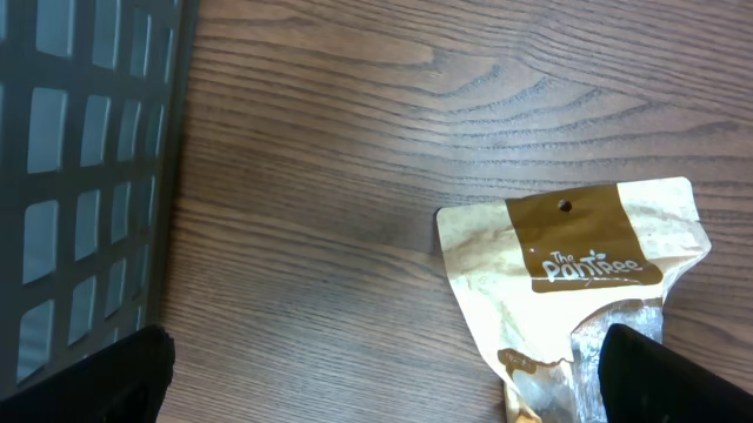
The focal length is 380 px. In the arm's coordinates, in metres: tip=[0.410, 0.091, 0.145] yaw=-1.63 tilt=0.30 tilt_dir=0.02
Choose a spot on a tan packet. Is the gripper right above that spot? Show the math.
Tan packet: pixel (568, 259)
Spot straight below the gripper: (382, 229)
Error right in the picture ≈ 0.105 m
Error up in the picture ≈ -0.010 m
Picture right, in the arm's axes = (cos(yaw), sin(yaw)) = (cos(-1.63), sin(-1.63)) = (-0.059, -0.998)
Picture up, in the arm's axes = (-sin(yaw), cos(yaw)) = (0.998, -0.059)
Move = error right * picture right + error up * picture up = 0.105 * (-0.059, -0.998) + (-0.010) * (0.998, -0.059) = (-0.016, -0.104) m
Goal = tip + move = (0.410, 0.091) + (-0.016, -0.104) = (0.394, -0.013) m
Distance to move = sqrt((-0.016)^2 + (-0.104)^2) = 0.105 m
Lined up (within 0.02 m)? 0.105 >= 0.02, so no
